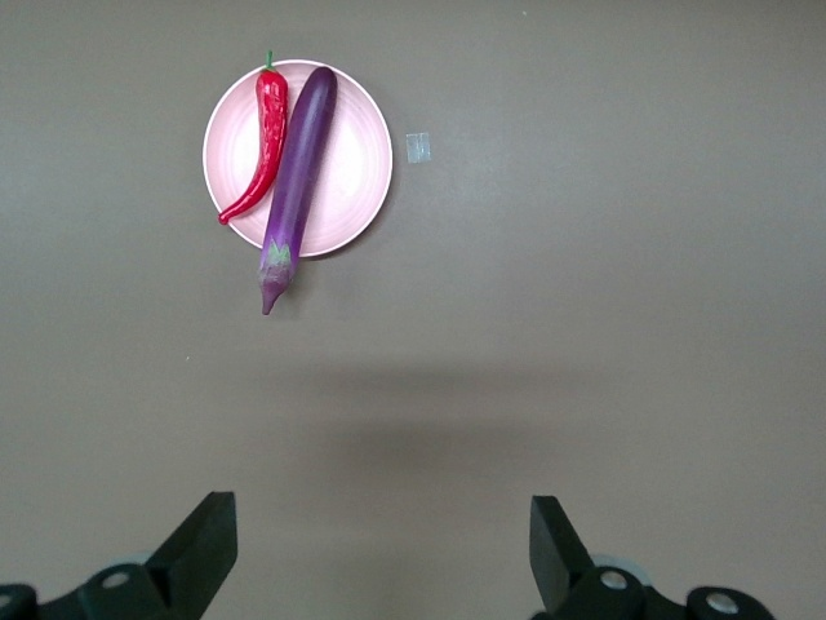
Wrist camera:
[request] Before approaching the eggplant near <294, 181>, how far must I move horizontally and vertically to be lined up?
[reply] 0.112 m left and 0.166 m up
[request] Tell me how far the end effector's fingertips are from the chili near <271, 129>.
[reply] 0.446 m
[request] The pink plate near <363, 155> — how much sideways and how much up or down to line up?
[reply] 0.047 m left and 0.198 m up
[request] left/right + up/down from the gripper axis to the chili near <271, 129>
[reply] 0.138 m left and 0.220 m up
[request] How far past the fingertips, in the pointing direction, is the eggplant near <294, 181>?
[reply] 0.349 m
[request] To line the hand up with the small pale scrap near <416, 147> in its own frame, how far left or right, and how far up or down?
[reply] 0.009 m right and 0.208 m up
